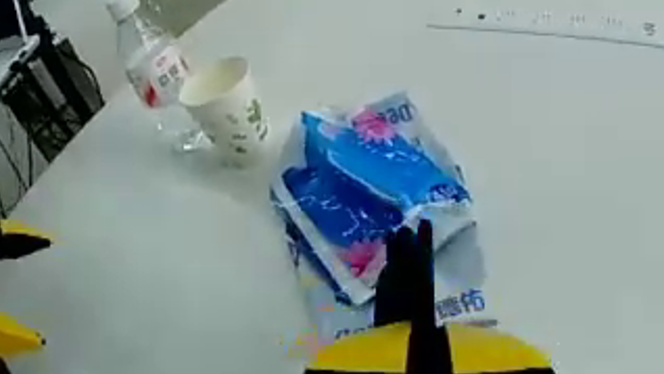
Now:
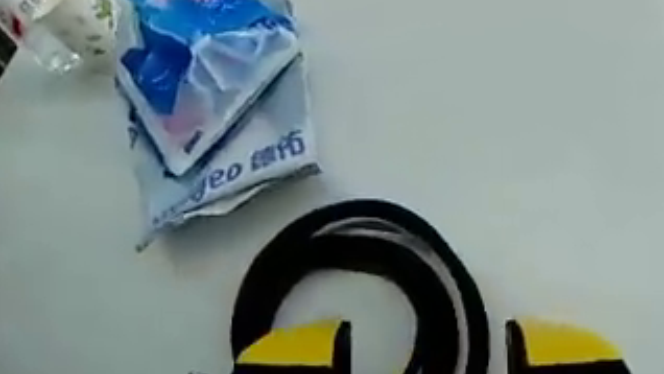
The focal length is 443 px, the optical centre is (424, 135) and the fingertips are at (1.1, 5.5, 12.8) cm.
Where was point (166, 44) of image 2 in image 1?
[339, 178]
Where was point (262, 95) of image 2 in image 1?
[439, 250]
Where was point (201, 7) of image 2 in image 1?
[373, 150]
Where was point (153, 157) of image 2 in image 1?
[324, 280]
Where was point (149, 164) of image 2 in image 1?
[319, 286]
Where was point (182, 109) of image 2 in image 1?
[358, 244]
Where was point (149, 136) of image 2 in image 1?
[317, 259]
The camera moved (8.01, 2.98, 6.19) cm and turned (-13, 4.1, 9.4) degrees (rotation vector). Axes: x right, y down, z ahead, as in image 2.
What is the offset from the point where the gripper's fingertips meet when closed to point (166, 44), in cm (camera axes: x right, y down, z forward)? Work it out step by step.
Match in image 1: (339, 178)
Lens distortion: too large to triangulate
Depth by eye: about 22.0 cm
Right of the camera: about -14.9 cm
Down from the camera: about -5.2 cm
Offset = (right, down, depth) - fingertips = (-14.9, -5.2, 22.0) - (1.1, 5.5, 12.8) = (-16.0, -10.7, 9.2) cm
Between the fingers? no
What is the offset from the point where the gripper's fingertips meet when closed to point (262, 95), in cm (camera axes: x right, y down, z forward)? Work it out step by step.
Match in image 1: (439, 250)
Lens distortion: small
With the camera's turn undone = (439, 250) rotated by (13, -4.1, -9.4) degrees = (417, 146)
Shift in x = 417 - 262 = 155 px
Pixels from centre = 417 - 424 = -7 px
Depth = (focal length * move right - pixels from centre * move ahead) / shift = (443 * 8.01 - (-7) * 6.19) / 155 = (3548.43 - (-43.33)) / 155 = 3591.76 / 155 = 23.2 cm
Right of the camera: about -9.0 cm
Down from the camera: about -2.2 cm
Offset = (right, down, depth) - fingertips = (-9.0, -2.2, 23.2) - (1.1, 5.5, 12.8) = (-10.1, -7.7, 10.4) cm
Between the fingers? no
